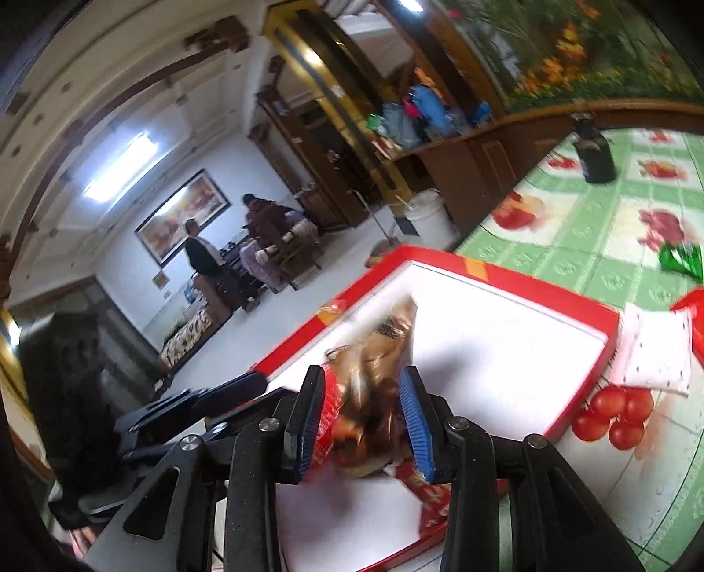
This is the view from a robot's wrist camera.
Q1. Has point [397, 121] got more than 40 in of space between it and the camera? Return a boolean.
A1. true

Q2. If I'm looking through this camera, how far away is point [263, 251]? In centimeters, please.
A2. 287.4

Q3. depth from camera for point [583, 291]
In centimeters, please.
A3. 16.3

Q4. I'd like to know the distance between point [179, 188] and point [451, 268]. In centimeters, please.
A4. 528.7

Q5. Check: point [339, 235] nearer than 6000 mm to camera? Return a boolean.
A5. true

